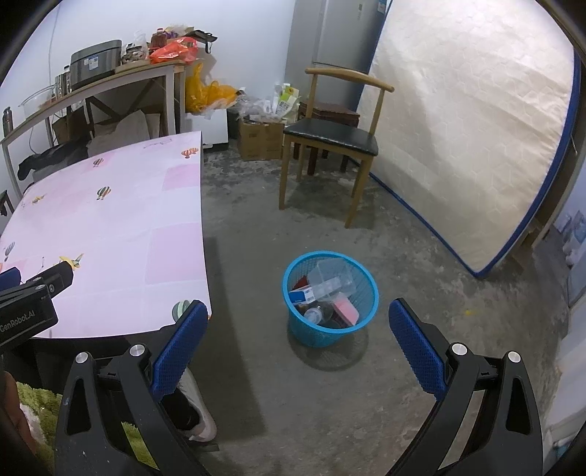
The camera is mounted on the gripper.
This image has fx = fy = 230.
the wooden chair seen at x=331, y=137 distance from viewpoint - 83.6 centimeters
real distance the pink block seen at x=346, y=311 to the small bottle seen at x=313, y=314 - 8.6 centimeters
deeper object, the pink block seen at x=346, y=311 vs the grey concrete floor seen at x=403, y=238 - the grey concrete floor
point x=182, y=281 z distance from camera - 20.7 centimeters
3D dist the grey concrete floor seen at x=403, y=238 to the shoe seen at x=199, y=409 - 111.7 centimeters
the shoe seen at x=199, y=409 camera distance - 37.7 centimeters
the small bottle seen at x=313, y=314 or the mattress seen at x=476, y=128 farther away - the mattress
